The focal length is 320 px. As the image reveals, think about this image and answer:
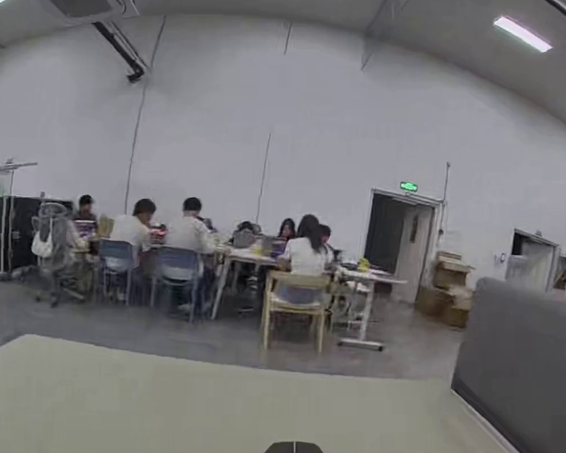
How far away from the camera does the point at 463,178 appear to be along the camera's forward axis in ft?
20.525

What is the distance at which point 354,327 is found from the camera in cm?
386.5

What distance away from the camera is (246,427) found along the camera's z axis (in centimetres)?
77.4

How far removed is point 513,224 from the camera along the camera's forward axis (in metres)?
6.362

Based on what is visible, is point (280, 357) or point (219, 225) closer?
point (280, 357)

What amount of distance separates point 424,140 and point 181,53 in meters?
5.187

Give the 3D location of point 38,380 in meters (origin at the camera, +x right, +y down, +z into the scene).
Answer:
(-0.845, 0.458, 0.799)

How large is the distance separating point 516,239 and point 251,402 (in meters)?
8.390

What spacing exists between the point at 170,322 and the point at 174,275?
528 millimetres

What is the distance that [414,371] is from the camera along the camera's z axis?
2542 millimetres

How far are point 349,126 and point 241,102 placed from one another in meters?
2.086

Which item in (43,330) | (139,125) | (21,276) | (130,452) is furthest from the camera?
(139,125)

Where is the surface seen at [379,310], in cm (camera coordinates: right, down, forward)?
(164.4, 139.3, 516.2)

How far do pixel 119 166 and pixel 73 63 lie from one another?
296.7cm

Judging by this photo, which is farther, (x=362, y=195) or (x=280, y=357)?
(x=362, y=195)

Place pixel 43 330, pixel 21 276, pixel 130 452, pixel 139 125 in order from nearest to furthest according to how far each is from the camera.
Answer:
pixel 130 452, pixel 43 330, pixel 21 276, pixel 139 125

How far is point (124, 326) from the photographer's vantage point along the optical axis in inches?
110.63

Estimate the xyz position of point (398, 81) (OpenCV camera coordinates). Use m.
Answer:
(2.307, -3.144, 6.160)

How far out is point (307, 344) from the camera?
9.808 ft

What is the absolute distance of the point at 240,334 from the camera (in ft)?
10.062

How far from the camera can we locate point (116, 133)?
5833mm

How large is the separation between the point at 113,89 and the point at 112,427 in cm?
690.4
